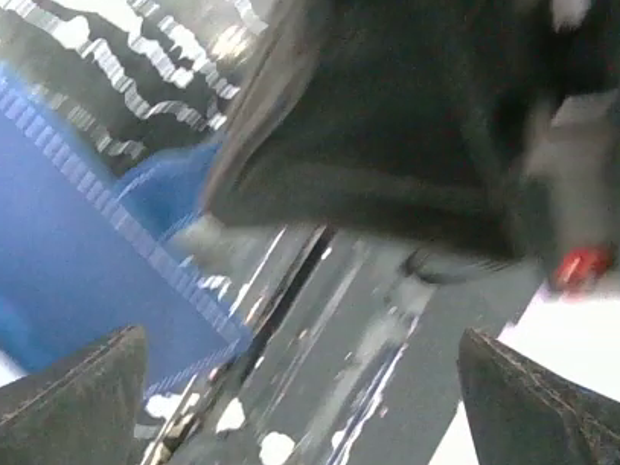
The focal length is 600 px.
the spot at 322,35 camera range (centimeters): 7.5
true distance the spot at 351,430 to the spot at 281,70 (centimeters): 21.5
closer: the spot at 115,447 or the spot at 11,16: spot at 115,447
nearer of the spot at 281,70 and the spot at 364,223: spot at 281,70
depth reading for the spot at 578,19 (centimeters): 6.5
